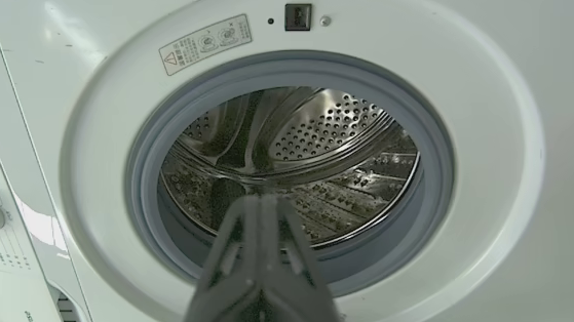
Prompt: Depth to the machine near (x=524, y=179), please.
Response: 53.4cm

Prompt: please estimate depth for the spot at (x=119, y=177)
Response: 50.3cm

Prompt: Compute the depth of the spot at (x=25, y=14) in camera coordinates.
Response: 38.9cm

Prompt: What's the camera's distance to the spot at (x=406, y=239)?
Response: 58.5cm

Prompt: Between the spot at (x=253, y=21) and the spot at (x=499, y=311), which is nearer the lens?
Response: the spot at (x=253, y=21)

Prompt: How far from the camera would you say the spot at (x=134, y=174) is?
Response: 50.1cm

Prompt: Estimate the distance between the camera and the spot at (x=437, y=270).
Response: 61.7cm

